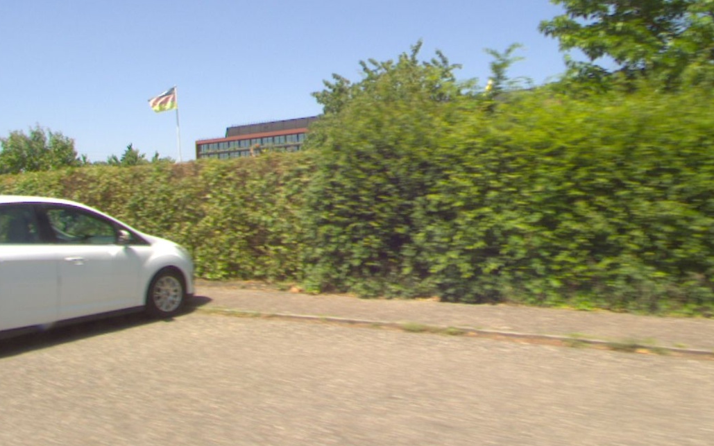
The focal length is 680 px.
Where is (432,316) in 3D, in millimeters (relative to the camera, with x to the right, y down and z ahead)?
(866, 1031, 7762)

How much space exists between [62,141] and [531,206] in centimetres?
1508

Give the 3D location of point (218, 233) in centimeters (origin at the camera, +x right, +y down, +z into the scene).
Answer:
(-226, 16, 1130)

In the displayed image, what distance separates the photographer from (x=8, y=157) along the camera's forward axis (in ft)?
59.1

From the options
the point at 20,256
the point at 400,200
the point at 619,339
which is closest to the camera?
the point at 619,339

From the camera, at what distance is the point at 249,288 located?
1088 cm

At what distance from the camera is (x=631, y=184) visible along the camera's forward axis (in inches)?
297

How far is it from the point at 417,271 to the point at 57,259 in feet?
14.4

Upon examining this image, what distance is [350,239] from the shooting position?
975 centimetres

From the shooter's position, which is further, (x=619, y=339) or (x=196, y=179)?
(x=196, y=179)

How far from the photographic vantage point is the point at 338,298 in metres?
9.50

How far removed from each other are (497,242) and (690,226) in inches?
88.9

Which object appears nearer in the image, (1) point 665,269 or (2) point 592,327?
(2) point 592,327

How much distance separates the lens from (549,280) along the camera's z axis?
8.13m

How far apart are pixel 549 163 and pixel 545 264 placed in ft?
3.89

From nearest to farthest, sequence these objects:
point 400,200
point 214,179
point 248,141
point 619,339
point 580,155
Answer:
point 619,339 < point 580,155 < point 400,200 < point 214,179 < point 248,141

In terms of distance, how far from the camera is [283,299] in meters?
9.57

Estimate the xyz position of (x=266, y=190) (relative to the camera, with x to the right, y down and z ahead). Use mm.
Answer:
(-1407, -487, 10732)

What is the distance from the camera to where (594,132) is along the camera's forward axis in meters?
7.92

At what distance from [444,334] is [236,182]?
523cm

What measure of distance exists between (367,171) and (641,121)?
368 centimetres

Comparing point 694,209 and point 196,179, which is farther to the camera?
point 196,179

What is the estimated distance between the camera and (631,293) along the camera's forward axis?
24.9ft
